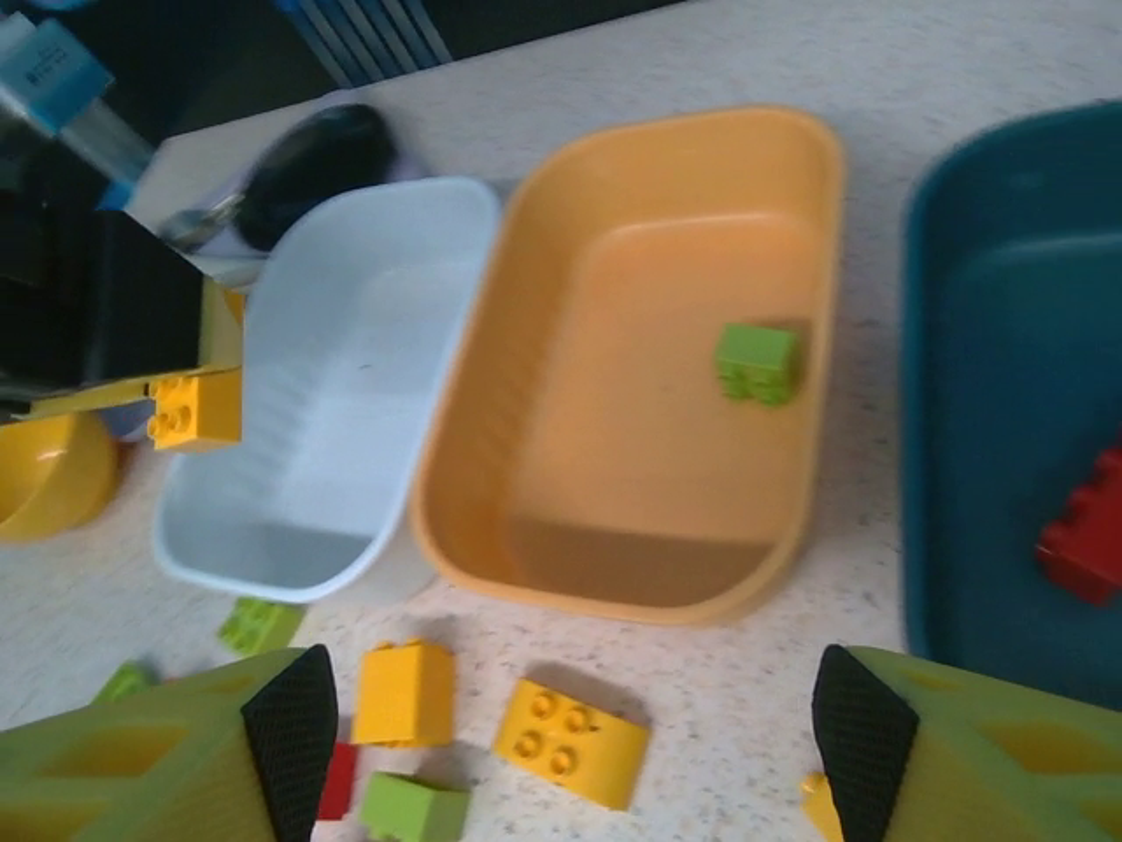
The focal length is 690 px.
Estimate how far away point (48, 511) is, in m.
0.437
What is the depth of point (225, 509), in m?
0.389
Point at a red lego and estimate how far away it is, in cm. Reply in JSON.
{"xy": [1080, 544], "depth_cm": 21.7}
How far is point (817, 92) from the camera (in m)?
0.396
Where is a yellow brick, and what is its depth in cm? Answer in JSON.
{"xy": [197, 416], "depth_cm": 25.7}
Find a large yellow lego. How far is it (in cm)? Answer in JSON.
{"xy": [579, 746], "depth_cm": 26.6}
